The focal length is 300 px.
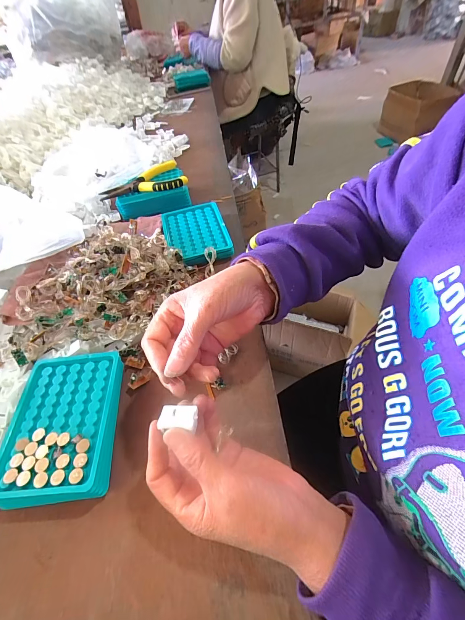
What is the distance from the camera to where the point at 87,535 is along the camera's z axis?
0.24m

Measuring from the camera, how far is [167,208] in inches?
21.75

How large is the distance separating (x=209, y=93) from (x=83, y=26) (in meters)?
0.47

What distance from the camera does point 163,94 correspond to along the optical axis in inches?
44.35

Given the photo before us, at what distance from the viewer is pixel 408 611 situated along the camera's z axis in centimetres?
19.1

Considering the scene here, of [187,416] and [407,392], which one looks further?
[407,392]

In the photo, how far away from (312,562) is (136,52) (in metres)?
2.23

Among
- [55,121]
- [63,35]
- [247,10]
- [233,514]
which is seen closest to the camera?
[233,514]

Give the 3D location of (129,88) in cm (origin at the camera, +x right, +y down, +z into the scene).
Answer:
(-37.7, -81.0, 105.8)

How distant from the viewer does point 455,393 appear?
209 mm

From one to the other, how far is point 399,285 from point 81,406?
31.7cm

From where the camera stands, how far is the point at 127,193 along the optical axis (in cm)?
52.7

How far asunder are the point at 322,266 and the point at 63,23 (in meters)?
1.28

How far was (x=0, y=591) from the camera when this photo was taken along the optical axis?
0.726ft

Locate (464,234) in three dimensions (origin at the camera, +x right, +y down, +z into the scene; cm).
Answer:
(15.8, -5.2, 22.1)

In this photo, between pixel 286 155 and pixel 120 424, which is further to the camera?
pixel 286 155

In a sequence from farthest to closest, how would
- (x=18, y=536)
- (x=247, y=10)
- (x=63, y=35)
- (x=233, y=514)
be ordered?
(x=247, y=10) → (x=63, y=35) → (x=18, y=536) → (x=233, y=514)

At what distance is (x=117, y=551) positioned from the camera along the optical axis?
23.6 cm

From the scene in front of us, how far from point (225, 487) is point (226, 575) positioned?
0.257 ft

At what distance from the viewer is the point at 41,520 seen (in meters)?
0.25

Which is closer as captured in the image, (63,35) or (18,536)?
(18,536)

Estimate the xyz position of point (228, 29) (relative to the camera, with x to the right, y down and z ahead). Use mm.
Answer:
(-21, -1219, 1281)

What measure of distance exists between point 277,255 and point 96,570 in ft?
0.95
